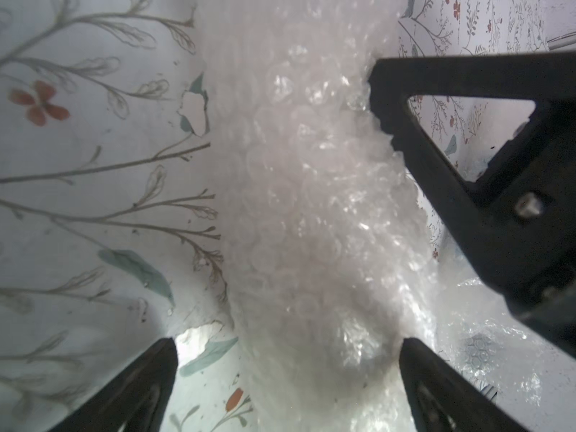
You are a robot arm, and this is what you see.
### how far away is the surface at [94, 287] from the camera in this shot
No need to be exact. Tell me briefly.
About 86 mm.

### distance from camera to the wrap @ [302, 224]? No need to be exact. Tell me briefly.
Looks like 87 mm.

### Less than 120 mm between the lens and the surface at [572, 64]?
yep

### In the actual world, the surface at [50, 114] is how far from the wrap @ [302, 224]? No need to be exact. Tell me briefly.
The distance is about 85 mm.

### what is distance between the surface at [214, 336] and the surface at [94, 287]
No need to be exact. Tell me briefly.
Close to 51 mm.

